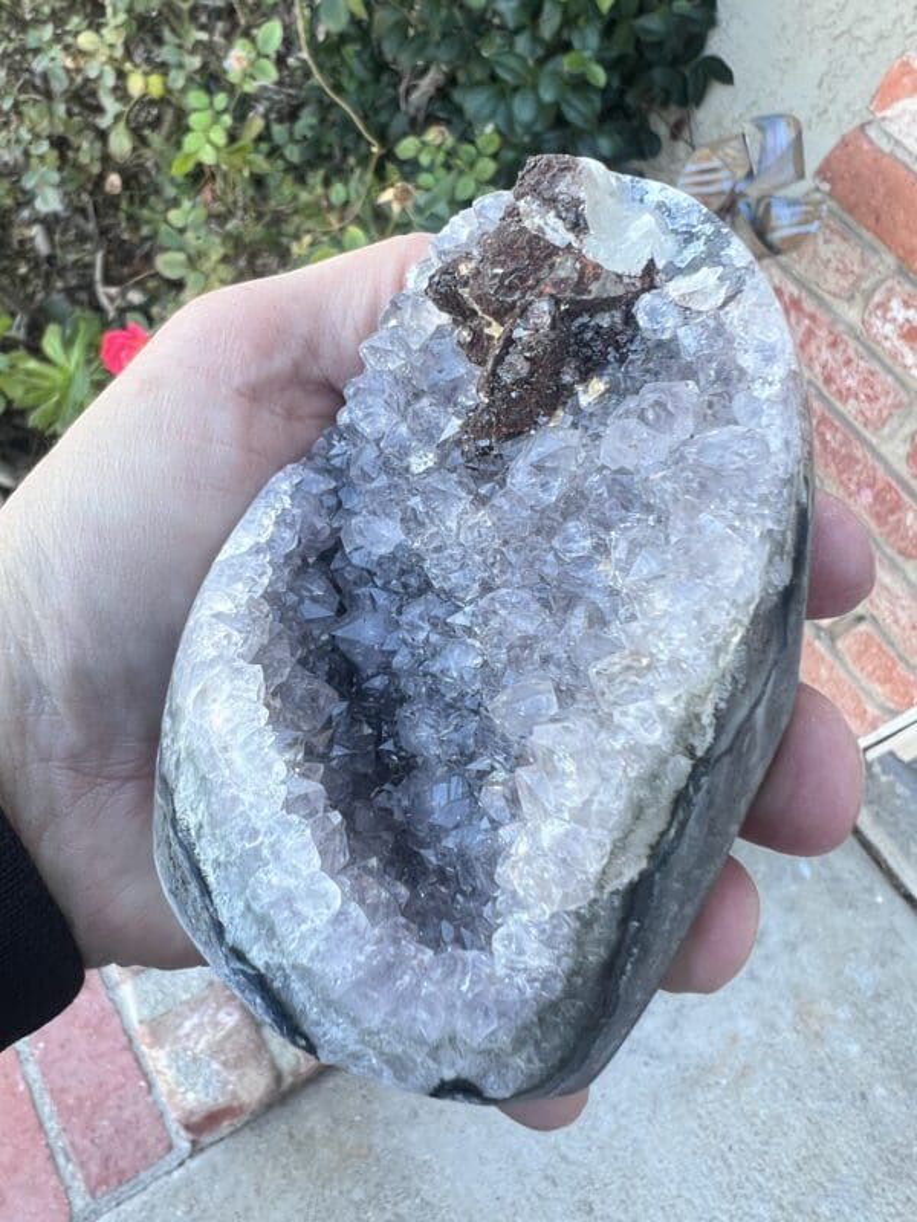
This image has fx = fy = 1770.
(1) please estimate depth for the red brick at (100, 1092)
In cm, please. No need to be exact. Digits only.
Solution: 145
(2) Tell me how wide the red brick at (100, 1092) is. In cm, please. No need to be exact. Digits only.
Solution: 8
